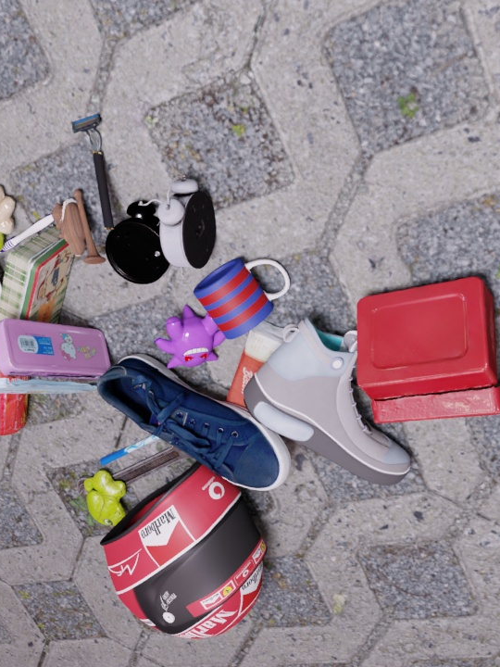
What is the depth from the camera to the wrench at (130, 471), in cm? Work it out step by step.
Edges: (81, 489), (181, 452)
Physical size across the view ~ 17.0 cm
Size in the image = sqrt((181 - 81)**2 + (489 - 452)**2) = 107 px
Focal length ~ 850 px
Distance = focal length * physical size / size in the image = 850 * 17.0 / 107 = 135.0 cm
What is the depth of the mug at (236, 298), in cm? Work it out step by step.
Edges: (209, 316), (280, 264)
Physical size across the view ~ 11.2 cm
Size in the image = sqrt((280 - 209)**2 + (316 - 264)**2) = 88 px
Distance = focal length * physical size / size in the image = 850 * 11.2 / 88 = 108.2 cm
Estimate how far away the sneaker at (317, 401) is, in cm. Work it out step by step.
Edges: (246, 384), (409, 470)
Physical size across the view ~ 23.6 cm
Size in the image = sqrt((409 - 246)**2 + (470 - 384)**2) = 184 px
Distance = focal length * physical size / size in the image = 850 * 23.6 / 184 = 109.0 cm
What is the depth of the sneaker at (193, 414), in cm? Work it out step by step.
Edges: (109, 368), (287, 477)
Physical size across the view ~ 28.1 cm
Size in the image = sqrt((287 - 109)**2 + (477 - 368)**2) = 209 px
Distance = focal length * physical size / size in the image = 850 * 28.1 / 209 = 114.3 cm
